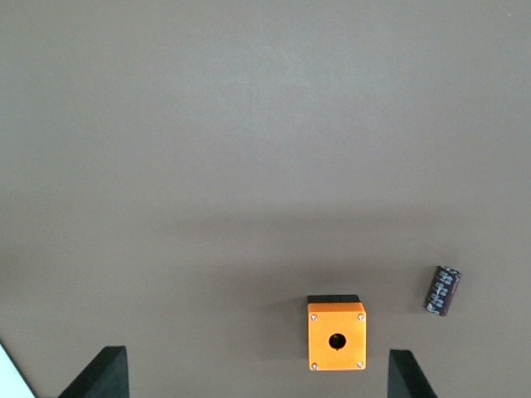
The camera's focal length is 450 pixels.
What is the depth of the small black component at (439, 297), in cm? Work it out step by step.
Real size: about 6.4 cm
Endpoints: (433, 314), (450, 268)
Size in pixels = sqrt((450 - 433)^2 + (314 - 268)^2) = 49 px
Distance = focal length * real size / size in pixels = 450 * 6.4 / 49 = 58.8 cm
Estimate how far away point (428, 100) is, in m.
0.57
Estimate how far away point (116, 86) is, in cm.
57.2
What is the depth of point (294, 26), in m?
0.56
